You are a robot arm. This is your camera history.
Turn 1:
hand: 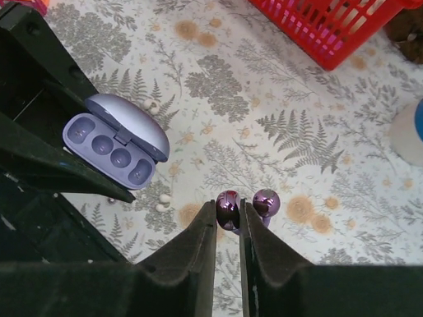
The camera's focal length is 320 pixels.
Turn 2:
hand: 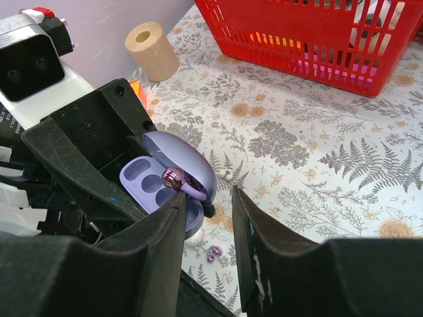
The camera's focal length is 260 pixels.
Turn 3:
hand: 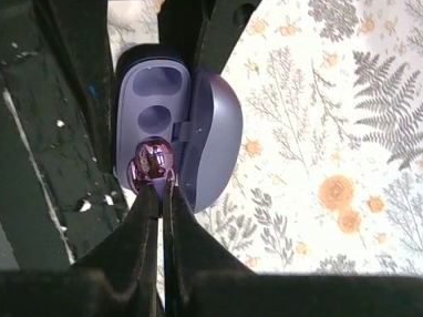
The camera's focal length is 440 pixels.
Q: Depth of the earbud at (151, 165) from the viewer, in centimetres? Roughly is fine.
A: 14 centimetres
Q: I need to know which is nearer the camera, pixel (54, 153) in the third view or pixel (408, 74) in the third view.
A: Pixel (54, 153) in the third view
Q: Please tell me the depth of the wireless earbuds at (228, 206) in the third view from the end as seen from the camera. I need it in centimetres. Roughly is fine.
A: 14 centimetres
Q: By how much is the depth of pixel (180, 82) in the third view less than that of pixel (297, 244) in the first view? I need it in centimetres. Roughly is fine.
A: 33 centimetres
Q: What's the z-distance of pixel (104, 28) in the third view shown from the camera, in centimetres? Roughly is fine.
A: 14 centimetres
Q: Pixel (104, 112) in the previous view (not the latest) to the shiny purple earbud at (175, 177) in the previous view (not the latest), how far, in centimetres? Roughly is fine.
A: 9 centimetres
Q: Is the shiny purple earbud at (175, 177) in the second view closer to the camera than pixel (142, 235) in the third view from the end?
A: Yes
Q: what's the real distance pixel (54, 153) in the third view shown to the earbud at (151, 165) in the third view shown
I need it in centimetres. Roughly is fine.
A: 33 centimetres
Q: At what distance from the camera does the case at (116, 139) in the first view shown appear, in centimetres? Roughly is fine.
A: 22 centimetres
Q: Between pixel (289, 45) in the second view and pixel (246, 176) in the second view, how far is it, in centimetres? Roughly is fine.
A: 26 centimetres
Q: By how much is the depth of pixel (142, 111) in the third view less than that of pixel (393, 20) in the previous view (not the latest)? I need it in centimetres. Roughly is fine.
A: 18 centimetres
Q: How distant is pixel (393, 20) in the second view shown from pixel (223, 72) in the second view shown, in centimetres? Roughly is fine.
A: 37 centimetres
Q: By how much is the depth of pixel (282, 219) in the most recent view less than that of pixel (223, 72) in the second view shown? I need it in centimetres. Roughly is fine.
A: 13 centimetres
